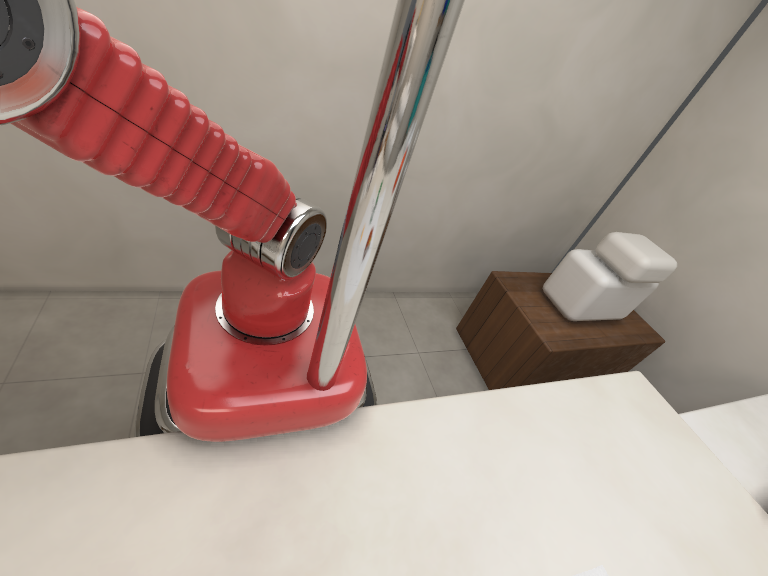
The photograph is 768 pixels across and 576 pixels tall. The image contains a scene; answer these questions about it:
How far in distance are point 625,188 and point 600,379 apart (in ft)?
5.055

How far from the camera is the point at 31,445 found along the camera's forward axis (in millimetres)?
1085

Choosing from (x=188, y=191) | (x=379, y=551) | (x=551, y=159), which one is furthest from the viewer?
(x=551, y=159)

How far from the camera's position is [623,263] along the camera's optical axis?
1.424 metres

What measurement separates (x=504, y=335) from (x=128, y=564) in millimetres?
1517

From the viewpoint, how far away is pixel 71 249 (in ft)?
4.555

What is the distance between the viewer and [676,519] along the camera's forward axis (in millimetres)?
686

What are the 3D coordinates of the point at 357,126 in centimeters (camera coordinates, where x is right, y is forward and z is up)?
(-10.4, 136.4, 63.1)

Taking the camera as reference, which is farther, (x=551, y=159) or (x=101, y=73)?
(x=551, y=159)

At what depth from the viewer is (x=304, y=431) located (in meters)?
0.608

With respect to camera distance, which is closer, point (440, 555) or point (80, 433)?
point (440, 555)

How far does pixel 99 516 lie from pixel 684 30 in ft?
7.748

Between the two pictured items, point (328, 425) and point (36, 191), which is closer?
point (328, 425)

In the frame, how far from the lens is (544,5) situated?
1.250 metres

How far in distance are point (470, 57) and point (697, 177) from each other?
127.3cm

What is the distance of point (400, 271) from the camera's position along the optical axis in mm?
2005

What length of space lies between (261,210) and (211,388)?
289 millimetres

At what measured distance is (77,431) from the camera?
114.5 cm

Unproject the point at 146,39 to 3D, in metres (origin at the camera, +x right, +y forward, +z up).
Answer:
(-0.694, 1.020, 0.726)

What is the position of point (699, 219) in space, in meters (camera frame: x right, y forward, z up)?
(1.499, 1.658, 0.325)

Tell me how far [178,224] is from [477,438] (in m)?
1.393

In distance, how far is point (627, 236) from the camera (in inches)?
57.95

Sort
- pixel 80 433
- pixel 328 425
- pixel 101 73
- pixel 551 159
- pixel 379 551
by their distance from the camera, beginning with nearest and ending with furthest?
pixel 101 73, pixel 379 551, pixel 328 425, pixel 80 433, pixel 551 159
